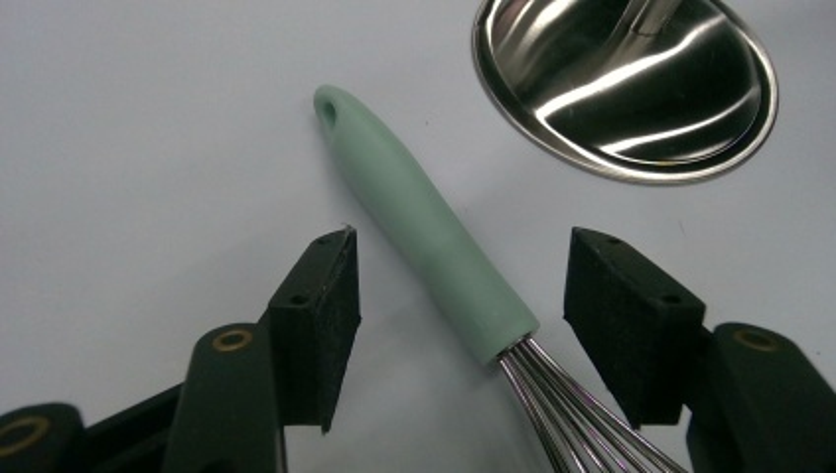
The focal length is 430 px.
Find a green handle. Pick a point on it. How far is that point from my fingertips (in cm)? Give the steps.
Where the fingertips would meet: pixel (454, 265), depth ~ 11.4 cm
Green handle: pixel (489, 314), depth ~ 12.8 cm
Ahead = object depth - fingertip depth = 12.8 - 11.4 = 1.4 cm
Right of the fingertips ~ 1.2 cm
Down from the fingertips ~ 1.6 cm
Distance = sqrt(ahead**2 + right**2 + down**2) = sqrt(1.4**2 + 1.2**2 + 1.6**2) = 2.4 cm
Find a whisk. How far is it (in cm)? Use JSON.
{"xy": [590, 442], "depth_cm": 9.9}
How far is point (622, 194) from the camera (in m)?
0.18
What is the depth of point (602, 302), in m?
0.09
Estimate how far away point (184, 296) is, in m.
0.15
